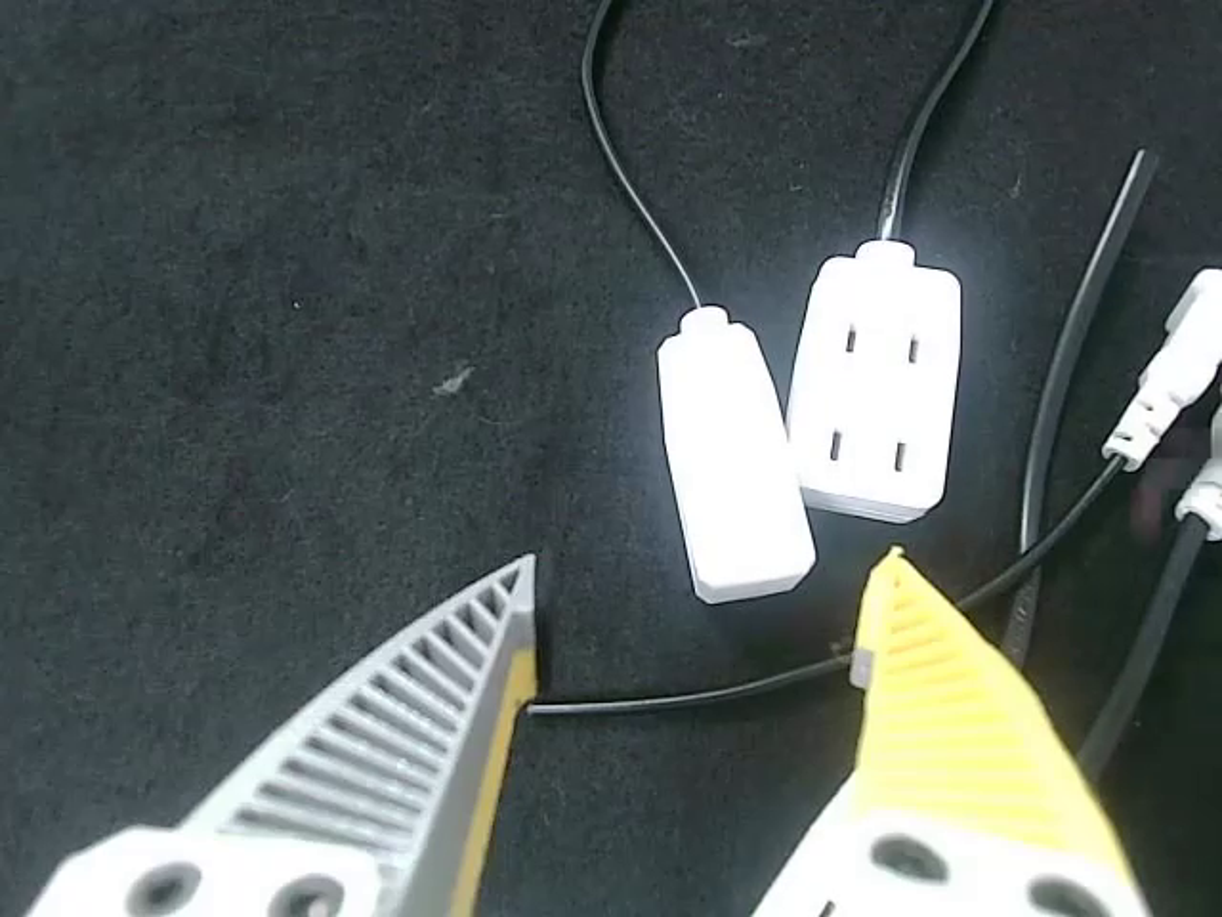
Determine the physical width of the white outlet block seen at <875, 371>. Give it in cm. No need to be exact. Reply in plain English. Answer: To fit around the white outlet block seen at <875, 371>, the fingers should spread 3cm.
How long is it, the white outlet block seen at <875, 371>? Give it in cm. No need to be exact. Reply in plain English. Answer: The length of the white outlet block seen at <875, 371> is about 6cm.
